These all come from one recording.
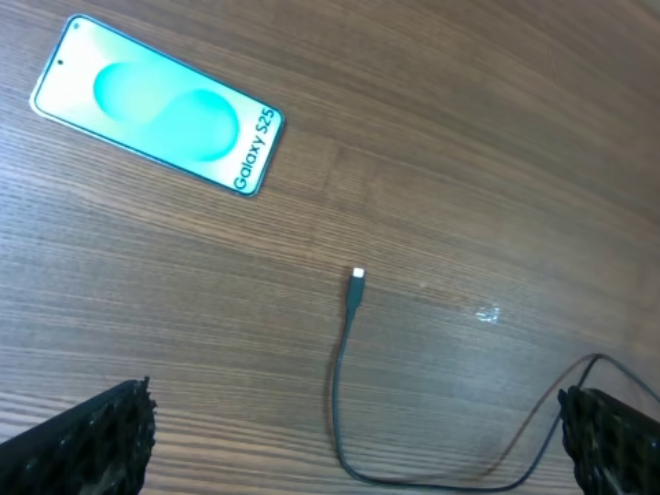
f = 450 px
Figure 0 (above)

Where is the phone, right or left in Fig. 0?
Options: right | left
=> left
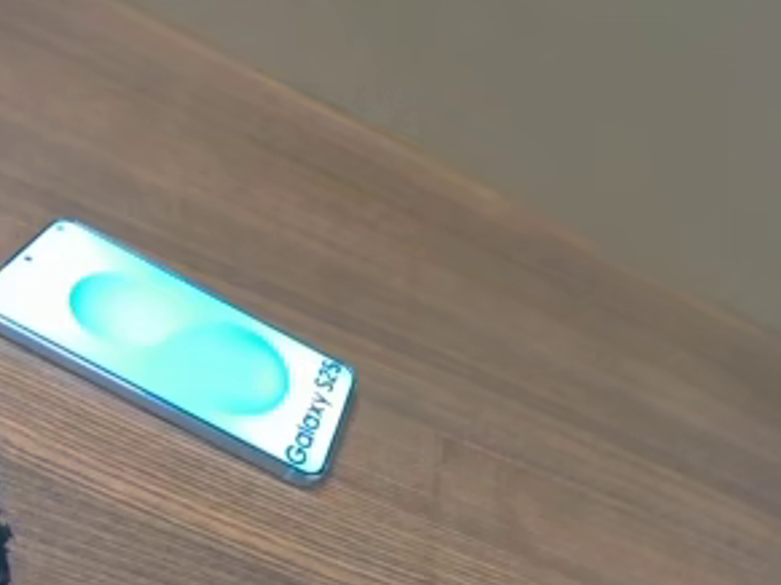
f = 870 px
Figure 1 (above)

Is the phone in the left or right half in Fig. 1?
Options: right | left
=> left
